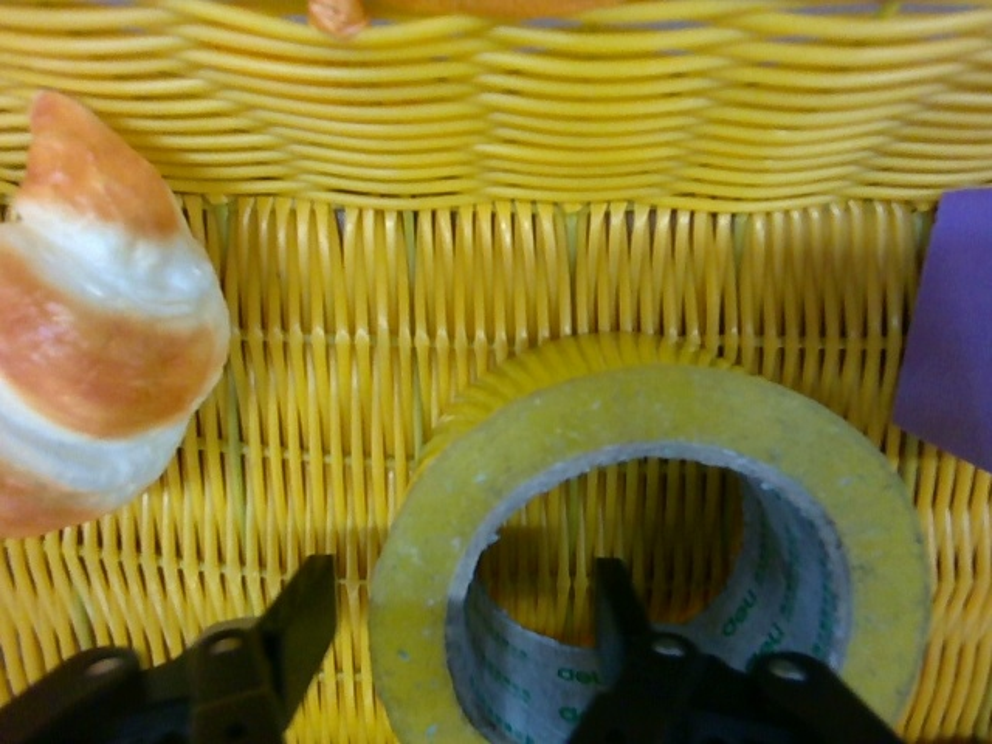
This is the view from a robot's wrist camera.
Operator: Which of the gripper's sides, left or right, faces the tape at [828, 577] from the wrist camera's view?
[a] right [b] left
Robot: a
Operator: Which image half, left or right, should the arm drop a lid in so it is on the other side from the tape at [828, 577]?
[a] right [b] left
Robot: b
